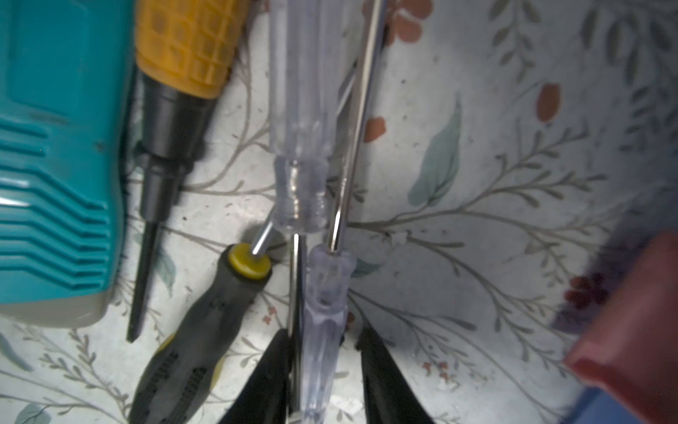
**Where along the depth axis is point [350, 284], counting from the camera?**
It's roughly 8.9 cm from the lens.

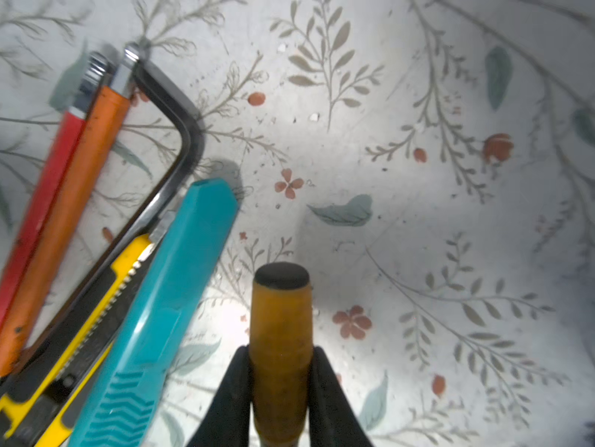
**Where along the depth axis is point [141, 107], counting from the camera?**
It's roughly 11.5 cm from the lens.

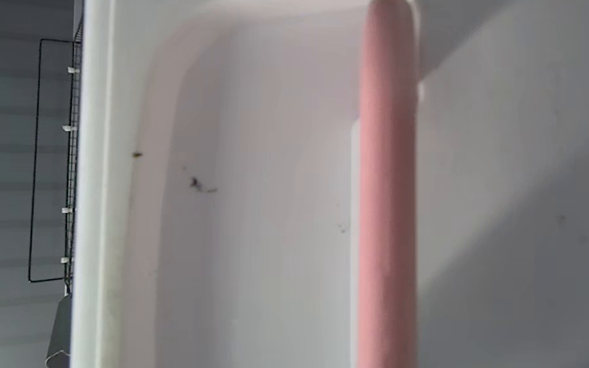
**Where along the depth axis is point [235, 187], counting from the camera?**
It's roughly 10.0 cm from the lens.

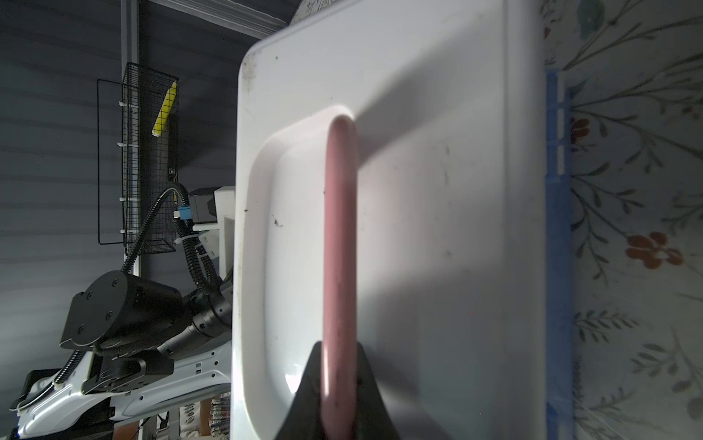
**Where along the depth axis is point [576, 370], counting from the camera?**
It's roughly 15.7 cm from the lens.

